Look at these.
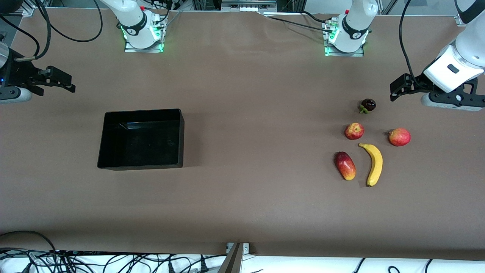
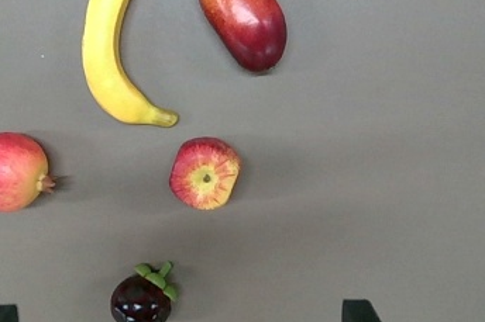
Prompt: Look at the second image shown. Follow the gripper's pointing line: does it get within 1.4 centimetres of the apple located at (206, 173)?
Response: no

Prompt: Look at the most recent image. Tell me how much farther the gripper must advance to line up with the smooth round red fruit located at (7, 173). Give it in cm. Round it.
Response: 34 centimetres

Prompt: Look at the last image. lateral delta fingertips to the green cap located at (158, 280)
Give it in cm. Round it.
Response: left: 5 centimetres

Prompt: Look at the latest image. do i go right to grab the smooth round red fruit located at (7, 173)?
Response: no

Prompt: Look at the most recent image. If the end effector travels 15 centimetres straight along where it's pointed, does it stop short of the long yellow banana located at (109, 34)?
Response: yes

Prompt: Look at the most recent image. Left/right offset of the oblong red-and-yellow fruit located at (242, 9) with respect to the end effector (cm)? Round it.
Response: right: 3 centimetres

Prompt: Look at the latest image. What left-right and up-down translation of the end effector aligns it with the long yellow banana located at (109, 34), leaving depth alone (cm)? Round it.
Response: left: 9 centimetres, then up: 10 centimetres

